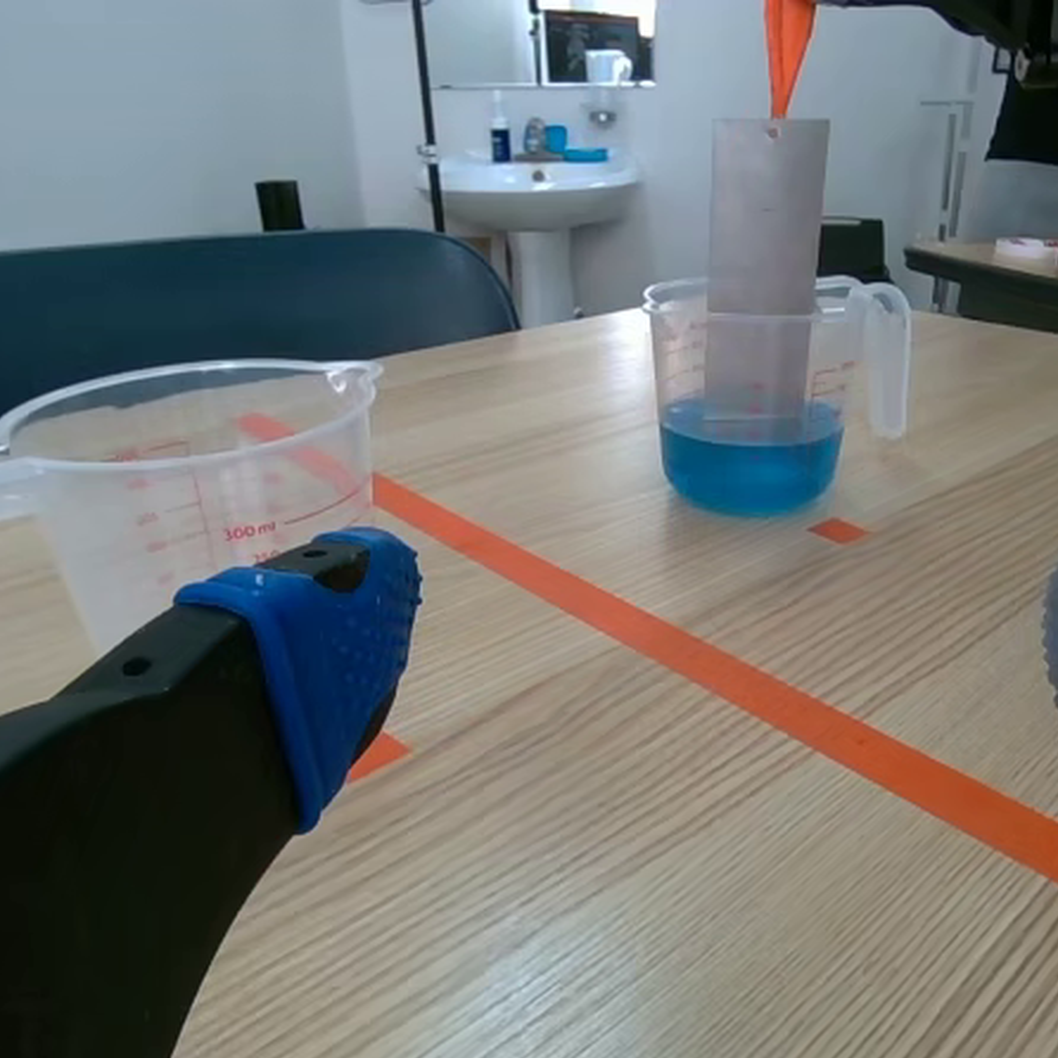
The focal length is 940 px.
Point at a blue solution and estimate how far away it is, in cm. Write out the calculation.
Position in the image: (722, 473)
Opposite edges: (664, 455), (837, 462)
Size in pixels = √((837 − 664)² + (462 − 455)²) = 173 px
Actual size ≈ 7.4 cm
Distance from the camera = focal length × actual size ÷ size in pixels = 940 × 7.4 ÷ 173 = 40.2 cm
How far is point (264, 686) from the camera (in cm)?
9.1
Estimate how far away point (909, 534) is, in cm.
38.1
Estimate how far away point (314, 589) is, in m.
0.096
